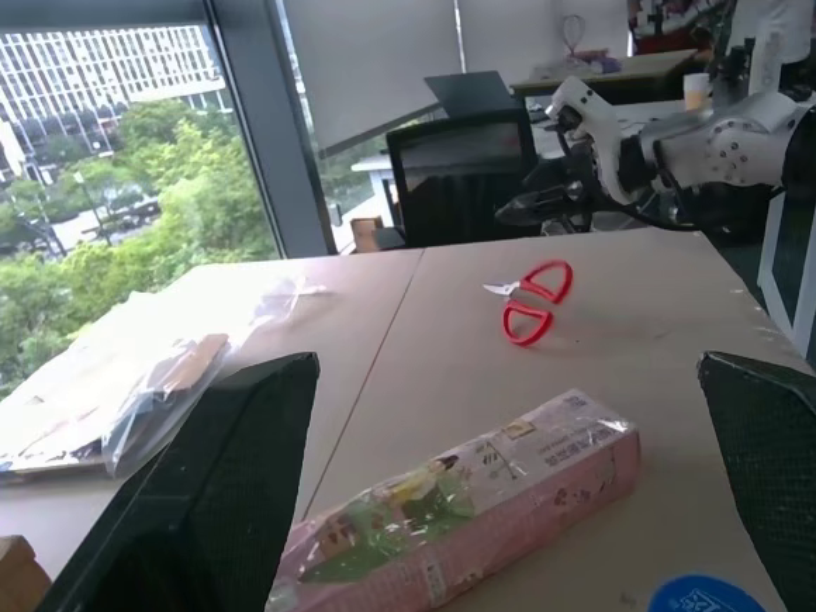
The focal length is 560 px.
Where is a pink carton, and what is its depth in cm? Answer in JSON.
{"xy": [363, 569], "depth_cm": 27.7}
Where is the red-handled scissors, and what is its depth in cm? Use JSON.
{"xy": [555, 296], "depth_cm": 56.9}
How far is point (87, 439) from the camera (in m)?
0.46
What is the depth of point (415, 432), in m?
0.43
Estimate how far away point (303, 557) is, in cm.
28.8
